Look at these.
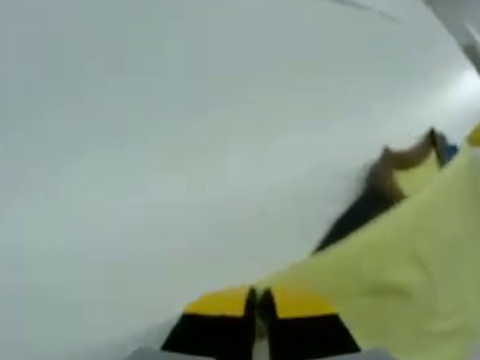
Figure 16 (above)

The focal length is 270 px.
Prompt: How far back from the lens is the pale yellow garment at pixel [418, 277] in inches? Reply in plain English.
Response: Roughly 6.1 in.

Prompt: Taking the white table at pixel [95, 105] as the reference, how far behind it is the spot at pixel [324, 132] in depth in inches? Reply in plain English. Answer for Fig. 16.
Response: Around 2.0 in deeper.

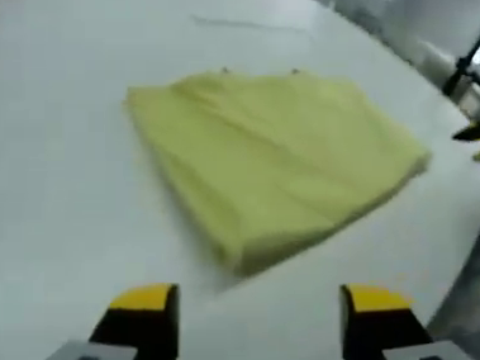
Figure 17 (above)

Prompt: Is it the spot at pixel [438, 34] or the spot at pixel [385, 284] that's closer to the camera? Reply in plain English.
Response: The nearer one is the spot at pixel [385, 284].

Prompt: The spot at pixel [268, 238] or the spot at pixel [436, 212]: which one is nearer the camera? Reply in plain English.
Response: The spot at pixel [268, 238] is nearer.

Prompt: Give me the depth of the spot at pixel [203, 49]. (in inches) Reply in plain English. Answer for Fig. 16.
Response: Maybe 6.7 in.

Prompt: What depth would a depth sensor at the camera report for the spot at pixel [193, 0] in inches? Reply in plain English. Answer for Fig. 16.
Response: I'd estimate 7.3 in.

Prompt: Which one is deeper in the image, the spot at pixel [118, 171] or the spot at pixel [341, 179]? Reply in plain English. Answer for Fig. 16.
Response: That's the spot at pixel [341, 179].

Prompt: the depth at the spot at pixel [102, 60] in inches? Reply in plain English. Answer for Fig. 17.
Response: Somewhere near 11.6 in.

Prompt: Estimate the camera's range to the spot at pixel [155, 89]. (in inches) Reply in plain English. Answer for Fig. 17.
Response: Estimated at 10.4 in.

